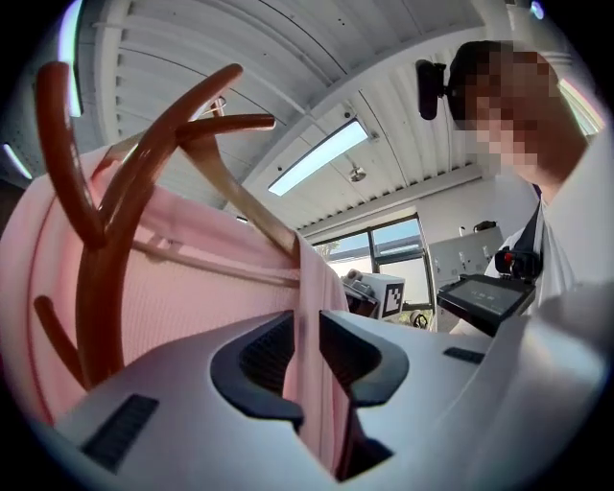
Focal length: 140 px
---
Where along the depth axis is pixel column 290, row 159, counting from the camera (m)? 1.61 m from the camera.
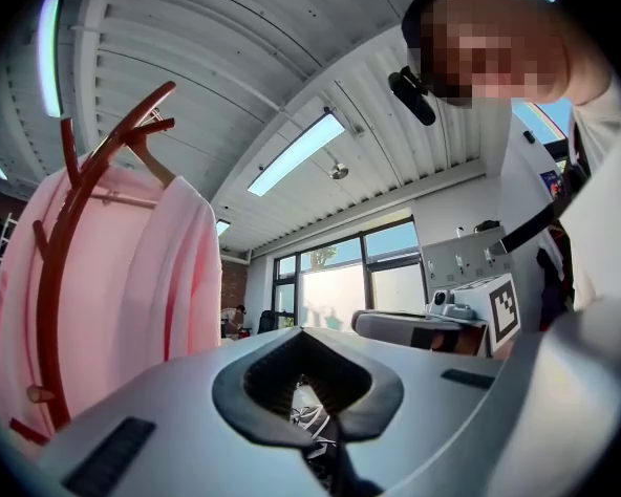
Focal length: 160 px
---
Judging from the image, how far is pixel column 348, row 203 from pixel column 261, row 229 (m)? It comes to 1.88 m.
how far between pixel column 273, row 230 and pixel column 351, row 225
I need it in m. Roughly 1.68 m.
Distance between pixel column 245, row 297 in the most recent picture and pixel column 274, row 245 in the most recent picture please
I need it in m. My estimate is 1.88 m.
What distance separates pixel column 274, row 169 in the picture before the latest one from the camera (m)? That's 1.75 m.
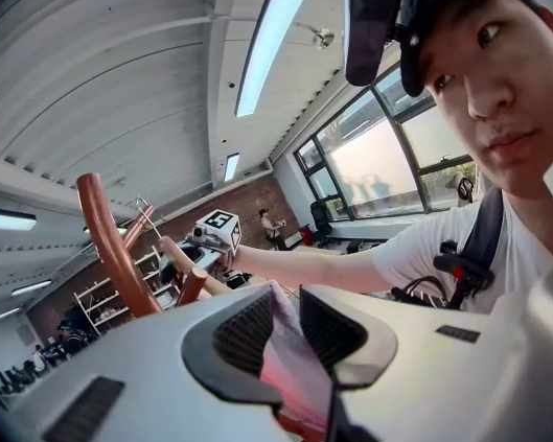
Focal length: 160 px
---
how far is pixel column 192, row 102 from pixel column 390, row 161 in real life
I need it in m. About 2.83 m.
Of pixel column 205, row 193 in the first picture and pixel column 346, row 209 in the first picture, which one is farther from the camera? It would be pixel column 346, row 209 in the first picture.
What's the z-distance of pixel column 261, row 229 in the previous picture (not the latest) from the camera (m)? Approximately 3.33 m.
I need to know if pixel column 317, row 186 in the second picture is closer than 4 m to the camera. yes
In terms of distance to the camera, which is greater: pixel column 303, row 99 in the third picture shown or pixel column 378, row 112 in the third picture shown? My answer is pixel column 303, row 99 in the third picture shown.
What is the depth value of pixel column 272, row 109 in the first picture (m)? Maybe 1.02 m.
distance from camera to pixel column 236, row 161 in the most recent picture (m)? Around 2.50 m.
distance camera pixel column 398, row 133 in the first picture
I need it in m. Depth: 1.16 m.
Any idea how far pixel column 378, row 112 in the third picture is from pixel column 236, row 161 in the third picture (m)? It comes to 2.41 m.
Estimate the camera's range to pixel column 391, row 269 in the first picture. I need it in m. 2.25 m.
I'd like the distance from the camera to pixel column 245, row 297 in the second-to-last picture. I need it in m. Roughly 4.37 m.
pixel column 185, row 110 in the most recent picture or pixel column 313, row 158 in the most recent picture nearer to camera It looks like pixel column 185, row 110 in the most recent picture is nearer.
